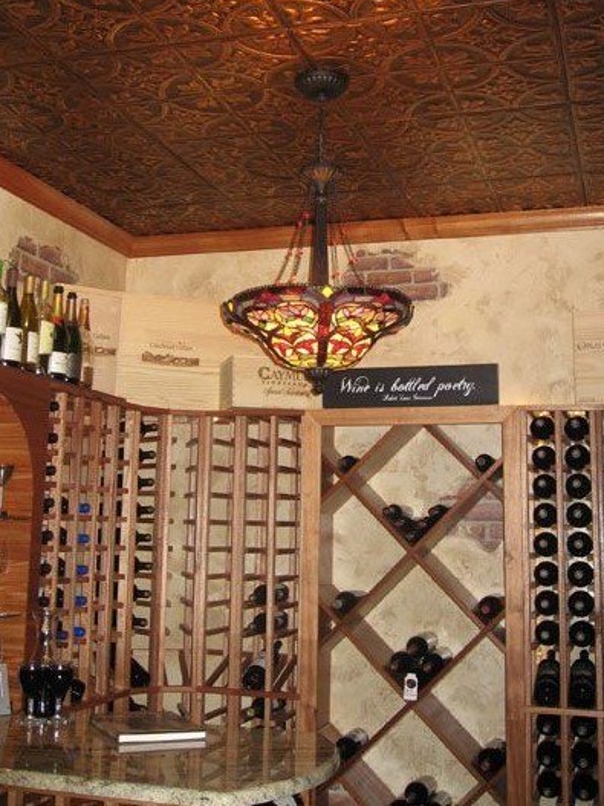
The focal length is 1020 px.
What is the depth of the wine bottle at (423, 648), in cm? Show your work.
Edges: (405, 646), (436, 646)
True span ~ 14.1 cm
Span in the image = 436 - 405 = 31 px
Depth = focal length * true span / span in the image = 1020 * 14.1 / 31 = 463.9 cm
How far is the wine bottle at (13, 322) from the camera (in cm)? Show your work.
Edges: (15, 268), (10, 365)
True span ~ 36.3 cm
Span in the image = sqrt((15 - 10)**2 + (365 - 268)**2) = 97 px
Depth = focal length * true span / span in the image = 1020 * 36.3 / 97 = 381.7 cm
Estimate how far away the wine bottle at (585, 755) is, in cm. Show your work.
Edges: (584, 740), (584, 770)
True span ~ 11.9 cm
Span in the image = 770 - 740 = 30 px
Depth = focal length * true span / span in the image = 1020 * 11.9 / 30 = 404.6 cm
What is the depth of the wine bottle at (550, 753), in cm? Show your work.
Edges: (548, 738), (548, 768)
True span ~ 12.2 cm
Span in the image = 768 - 738 = 30 px
Depth = focal length * true span / span in the image = 1020 * 12.2 / 30 = 414.8 cm
